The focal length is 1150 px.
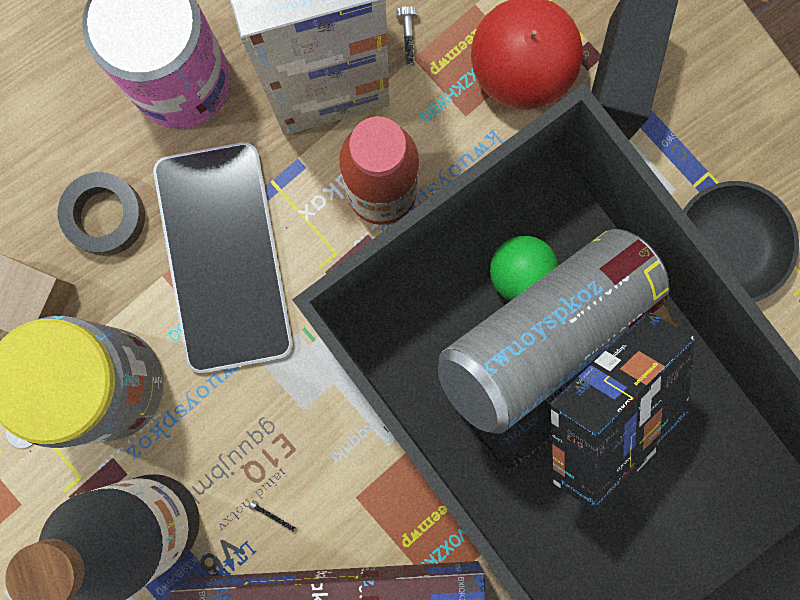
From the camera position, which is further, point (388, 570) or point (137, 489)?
point (388, 570)

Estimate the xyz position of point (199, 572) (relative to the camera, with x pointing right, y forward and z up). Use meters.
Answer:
(-0.127, 0.732, -0.173)

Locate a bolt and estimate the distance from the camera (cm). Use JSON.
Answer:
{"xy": [408, 33], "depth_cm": 75.1}

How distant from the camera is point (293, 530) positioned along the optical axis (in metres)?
0.730

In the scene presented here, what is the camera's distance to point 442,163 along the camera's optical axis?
754 mm

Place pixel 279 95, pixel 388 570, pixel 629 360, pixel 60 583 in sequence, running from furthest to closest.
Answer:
pixel 388 570 > pixel 279 95 > pixel 629 360 > pixel 60 583

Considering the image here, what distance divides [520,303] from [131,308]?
272 mm

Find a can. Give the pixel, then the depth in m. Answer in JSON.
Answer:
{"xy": [552, 330], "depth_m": 0.600}

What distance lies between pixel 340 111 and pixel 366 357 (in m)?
0.158

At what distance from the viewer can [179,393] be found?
2.432 ft

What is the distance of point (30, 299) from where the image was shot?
70.5cm

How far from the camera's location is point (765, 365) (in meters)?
0.659

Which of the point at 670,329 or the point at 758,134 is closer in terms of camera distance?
the point at 670,329

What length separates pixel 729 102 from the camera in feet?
2.487

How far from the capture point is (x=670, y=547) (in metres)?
0.730

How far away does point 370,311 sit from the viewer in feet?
2.437

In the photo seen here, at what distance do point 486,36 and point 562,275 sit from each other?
0.173 metres

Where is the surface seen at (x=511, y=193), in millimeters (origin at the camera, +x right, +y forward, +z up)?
(72, 749, 69)

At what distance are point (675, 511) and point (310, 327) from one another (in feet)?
0.854
